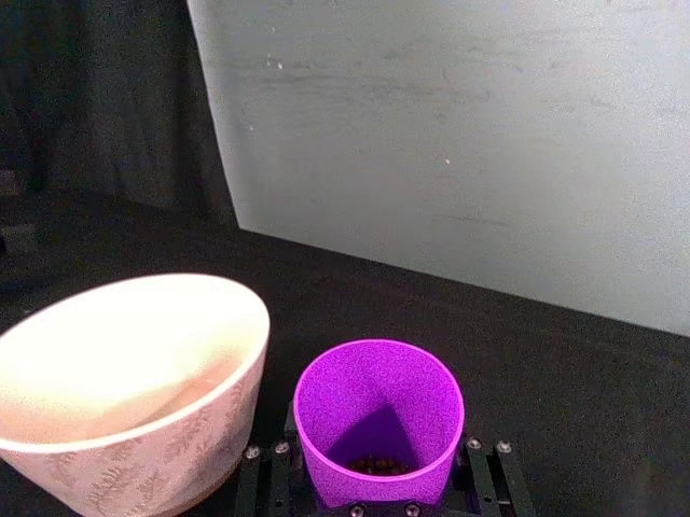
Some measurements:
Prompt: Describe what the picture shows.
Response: A black gripper holds a purple cup with some small dark pieces at the bottom, beside a pale bowl with a leafy pattern on a black surface, with a grey panel behind.

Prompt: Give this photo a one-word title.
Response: Containers

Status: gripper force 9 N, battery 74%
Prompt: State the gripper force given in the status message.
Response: 9 N

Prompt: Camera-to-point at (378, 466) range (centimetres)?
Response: The camera's distance to the point at (378, 466) comes out to 16.6 centimeters.

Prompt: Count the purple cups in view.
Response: One purple cup

